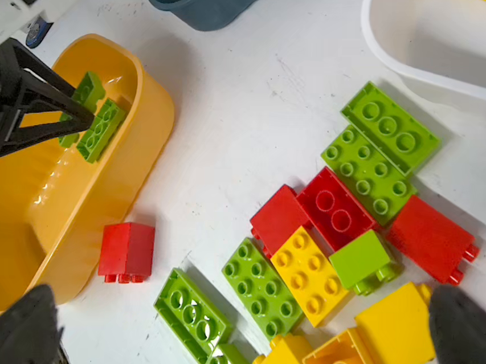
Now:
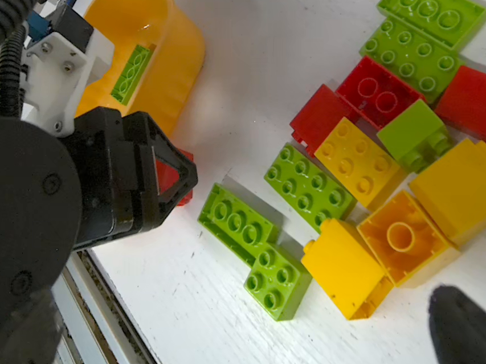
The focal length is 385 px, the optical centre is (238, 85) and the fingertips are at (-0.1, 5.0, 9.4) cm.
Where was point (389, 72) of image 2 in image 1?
[346, 189]
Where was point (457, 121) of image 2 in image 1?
[406, 249]
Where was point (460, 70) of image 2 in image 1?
[411, 199]
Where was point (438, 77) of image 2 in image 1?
[391, 202]
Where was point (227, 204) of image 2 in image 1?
[184, 293]
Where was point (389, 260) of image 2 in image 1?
out of view
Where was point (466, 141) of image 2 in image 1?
[409, 285]
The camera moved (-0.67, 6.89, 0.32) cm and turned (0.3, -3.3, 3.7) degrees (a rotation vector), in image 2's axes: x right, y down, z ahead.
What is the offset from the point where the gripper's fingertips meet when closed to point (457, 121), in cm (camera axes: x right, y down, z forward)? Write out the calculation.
In image 1: (406, 249)
Lens distortion: small
Without the rotation = (406, 249) rotated by (-0.3, 3.3, -3.7) degrees = (444, 244)
Disparity in y = 244 - 121 = 123 px
Pixels from centre = 244 - 85 = 159 px
Depth = (focal length * move down - pixels from centre * move ahead) / disparity = (385 * 6.89 - 159 * 0.32) / 123 = (2652.65 - 50.88) / 123 = 2601.77 / 123 = 21.2 cm
Right of the camera = (x - centre x) * depth / focal length = (457 - 238) * 21.2 / 385 = 12.1 cm
Down from the camera = (y - centre y) * depth / focal length = (121 - 85) * 21.2 / 385 = 2.0 cm
Offset = (right, down, depth) - fingertips = (12.1, 2.0, 21.2) - (-0.1, 5.0, 9.4) = (12.2, -3.0, 11.8) cm
Would closing now pinch that exact spot? no
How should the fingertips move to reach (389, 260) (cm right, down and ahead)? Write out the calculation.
In image 1: out of view, so can't triangulate
Depth by eye ≈ 19.0 cm
Right of the camera ≈ 7.4 cm
Down from the camera ≈ 8.1 cm
Offset = (right, down, depth) - fingertips = (7.4, 8.1, 19.0) - (-0.1, 5.0, 9.4) = (7.5, 3.1, 9.6) cm
Would closing now pinch that exact spot? no
